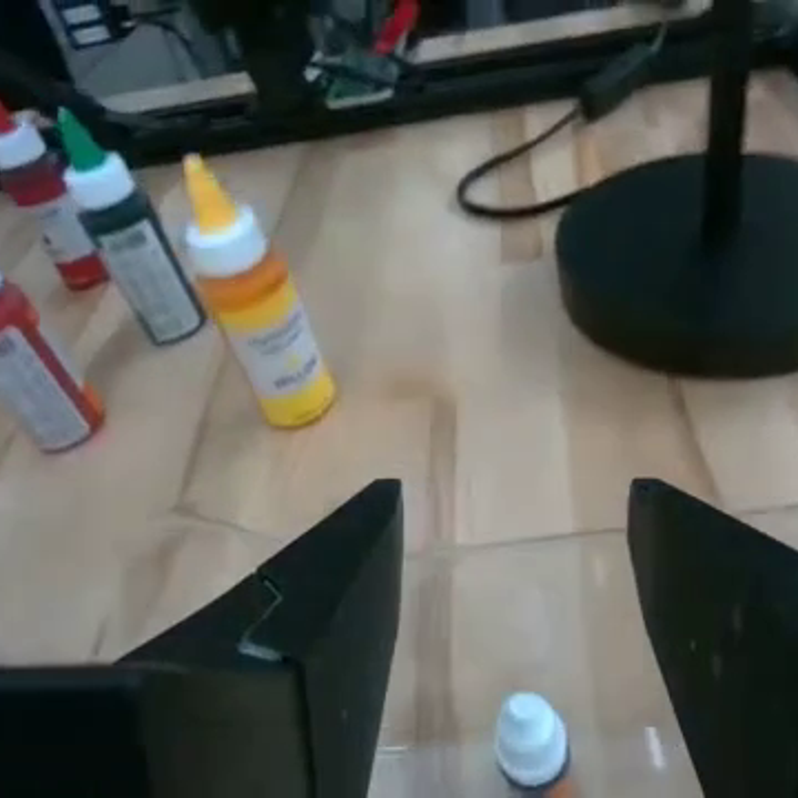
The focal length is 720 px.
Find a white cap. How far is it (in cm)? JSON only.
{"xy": [533, 741], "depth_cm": 16.9}
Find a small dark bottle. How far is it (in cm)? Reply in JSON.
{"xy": [118, 218], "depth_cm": 33.8}
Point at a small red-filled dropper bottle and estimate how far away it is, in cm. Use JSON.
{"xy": [29, 165], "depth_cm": 39.7}
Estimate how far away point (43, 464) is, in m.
0.334
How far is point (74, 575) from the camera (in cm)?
28.2
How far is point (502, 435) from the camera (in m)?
0.296
